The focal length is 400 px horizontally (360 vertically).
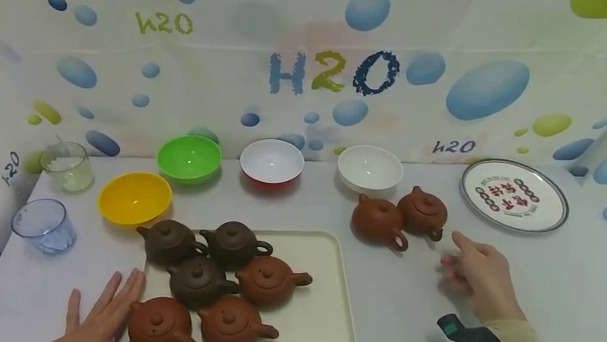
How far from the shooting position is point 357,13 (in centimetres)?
55.1

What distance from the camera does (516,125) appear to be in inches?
29.29

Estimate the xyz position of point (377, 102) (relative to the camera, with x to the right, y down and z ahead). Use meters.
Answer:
(0.120, -0.126, 0.682)

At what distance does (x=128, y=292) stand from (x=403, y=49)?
55.2 cm

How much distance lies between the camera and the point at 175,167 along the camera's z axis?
68.3 centimetres

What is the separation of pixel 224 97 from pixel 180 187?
188 mm

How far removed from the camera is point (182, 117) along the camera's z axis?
677 millimetres

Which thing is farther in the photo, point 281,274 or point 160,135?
point 160,135

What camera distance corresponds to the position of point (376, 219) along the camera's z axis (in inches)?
25.29

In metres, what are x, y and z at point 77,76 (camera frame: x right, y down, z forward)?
(-0.345, -0.161, 0.581)

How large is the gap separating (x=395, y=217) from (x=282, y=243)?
18.3 centimetres

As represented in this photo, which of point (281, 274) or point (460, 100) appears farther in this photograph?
point (460, 100)

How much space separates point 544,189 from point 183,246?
0.647m

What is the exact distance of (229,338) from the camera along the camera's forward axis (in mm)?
494

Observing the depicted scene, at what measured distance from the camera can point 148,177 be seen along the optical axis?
2.084 feet

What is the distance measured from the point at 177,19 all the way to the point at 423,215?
48.9 centimetres

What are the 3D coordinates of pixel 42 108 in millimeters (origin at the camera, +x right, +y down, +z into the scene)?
(-446, -119, 643)

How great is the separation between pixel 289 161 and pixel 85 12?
38.4cm

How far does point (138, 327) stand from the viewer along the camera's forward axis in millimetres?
475

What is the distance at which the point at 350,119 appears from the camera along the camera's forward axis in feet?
2.329
